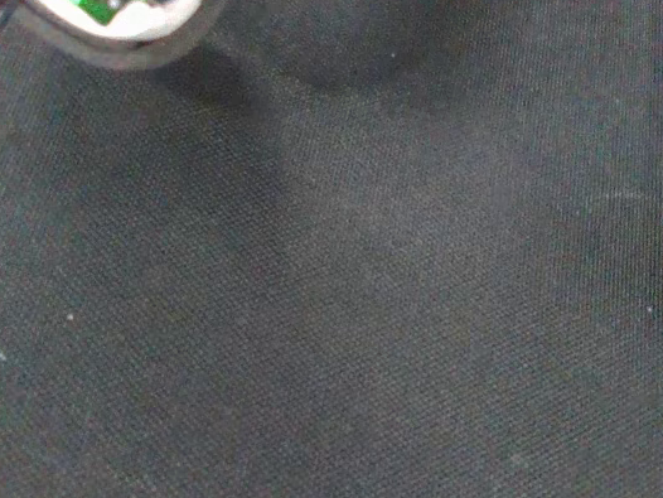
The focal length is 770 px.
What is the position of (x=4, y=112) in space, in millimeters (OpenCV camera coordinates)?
(-49, -21, 118)

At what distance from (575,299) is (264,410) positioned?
53 millimetres

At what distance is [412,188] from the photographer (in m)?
0.126

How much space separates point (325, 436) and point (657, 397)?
53 mm

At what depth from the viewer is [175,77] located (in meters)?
0.126

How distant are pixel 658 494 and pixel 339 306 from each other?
0.178ft

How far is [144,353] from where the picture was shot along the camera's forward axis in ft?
0.353

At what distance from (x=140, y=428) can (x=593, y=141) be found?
0.089 m

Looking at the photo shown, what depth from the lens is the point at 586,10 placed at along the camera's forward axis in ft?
0.486

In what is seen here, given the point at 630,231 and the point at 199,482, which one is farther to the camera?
the point at 630,231

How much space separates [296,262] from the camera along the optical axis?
11.7 centimetres

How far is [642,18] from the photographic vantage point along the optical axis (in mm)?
150

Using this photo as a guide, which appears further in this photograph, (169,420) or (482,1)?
(482,1)

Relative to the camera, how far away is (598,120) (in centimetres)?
13.8

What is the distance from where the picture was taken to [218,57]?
0.129 m

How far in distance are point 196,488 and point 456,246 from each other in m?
0.054

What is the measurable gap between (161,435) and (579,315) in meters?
0.066

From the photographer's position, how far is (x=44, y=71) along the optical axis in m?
0.122

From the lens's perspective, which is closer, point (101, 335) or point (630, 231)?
point (101, 335)

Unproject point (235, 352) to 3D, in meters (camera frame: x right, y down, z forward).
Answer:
(-0.014, 0.015, 0.110)

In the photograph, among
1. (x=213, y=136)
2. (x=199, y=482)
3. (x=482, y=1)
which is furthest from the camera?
(x=482, y=1)

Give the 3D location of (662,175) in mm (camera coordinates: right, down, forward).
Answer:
(58, -13, 136)

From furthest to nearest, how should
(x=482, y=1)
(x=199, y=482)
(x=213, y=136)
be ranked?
(x=482, y=1) → (x=213, y=136) → (x=199, y=482)
